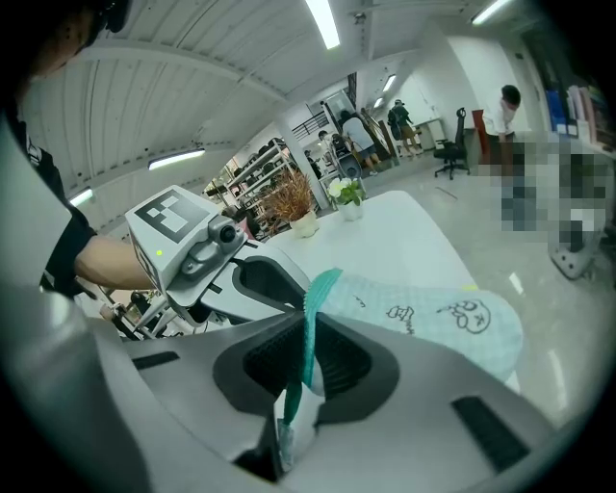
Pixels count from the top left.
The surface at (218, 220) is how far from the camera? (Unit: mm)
127 mm

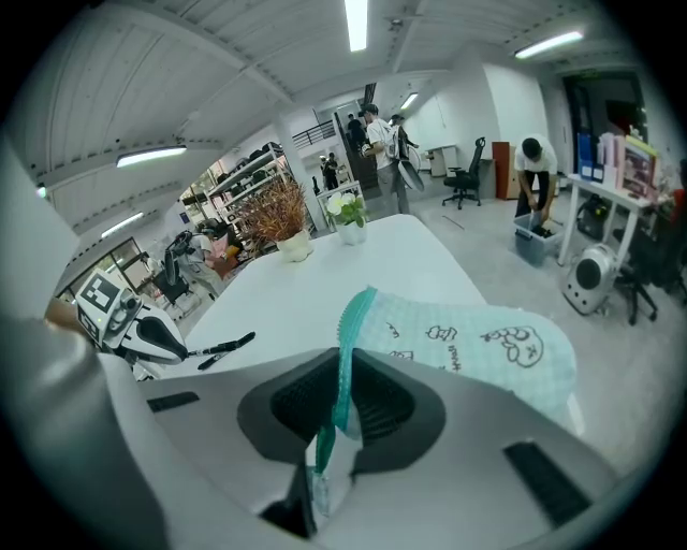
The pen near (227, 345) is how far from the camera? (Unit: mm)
265 mm

